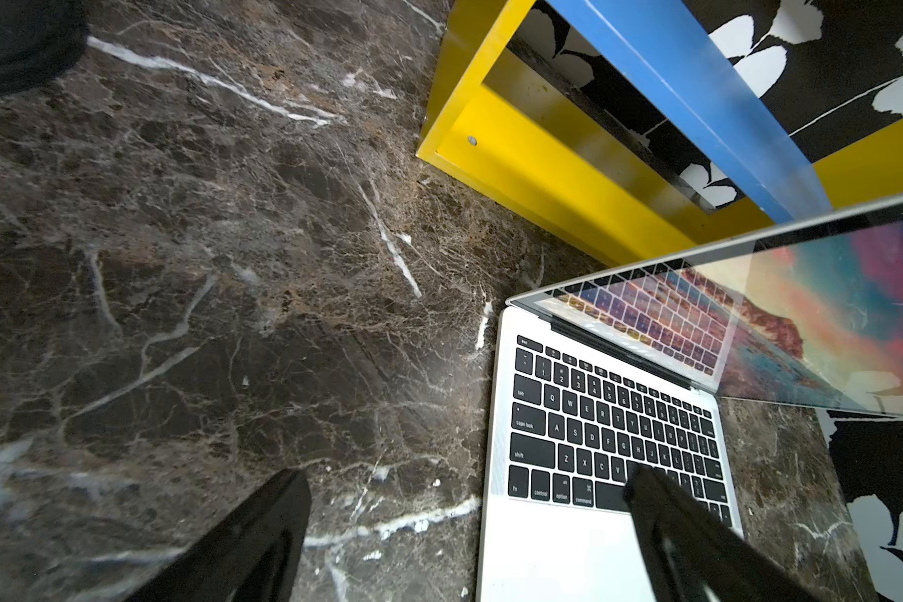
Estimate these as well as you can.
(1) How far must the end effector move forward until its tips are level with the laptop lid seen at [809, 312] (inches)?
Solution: about 3.8 in
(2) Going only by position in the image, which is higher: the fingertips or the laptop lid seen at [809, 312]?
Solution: the laptop lid seen at [809, 312]
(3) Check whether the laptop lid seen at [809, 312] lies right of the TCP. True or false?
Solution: true
